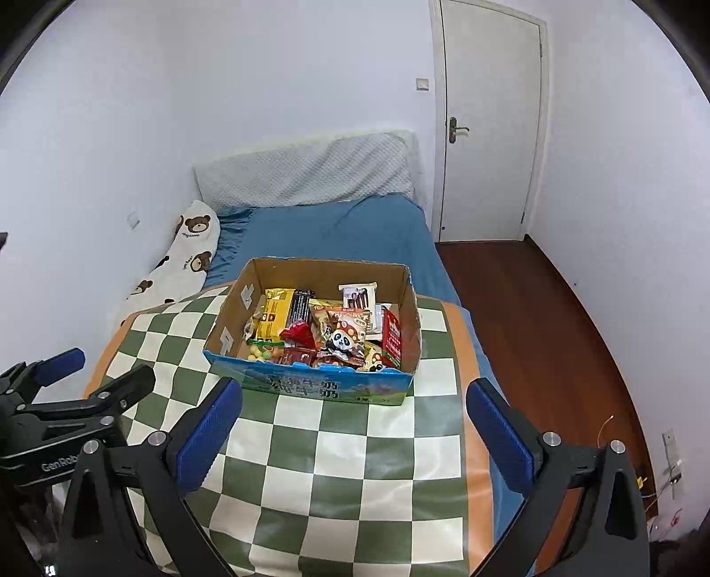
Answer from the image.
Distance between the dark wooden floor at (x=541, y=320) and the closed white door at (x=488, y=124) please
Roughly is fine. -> ~1.4 m
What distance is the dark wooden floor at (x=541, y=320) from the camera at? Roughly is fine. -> ~1.5 m
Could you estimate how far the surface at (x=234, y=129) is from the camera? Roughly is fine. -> ~1.4 m
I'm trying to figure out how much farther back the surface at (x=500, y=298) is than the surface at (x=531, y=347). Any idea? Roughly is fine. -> ~0.3 m
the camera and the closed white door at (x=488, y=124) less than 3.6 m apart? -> Yep
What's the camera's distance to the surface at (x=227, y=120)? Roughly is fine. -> ~1.4 m
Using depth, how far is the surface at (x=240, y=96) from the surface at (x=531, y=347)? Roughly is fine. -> ~2.4 m
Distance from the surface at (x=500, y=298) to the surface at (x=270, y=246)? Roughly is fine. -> ~1.5 m
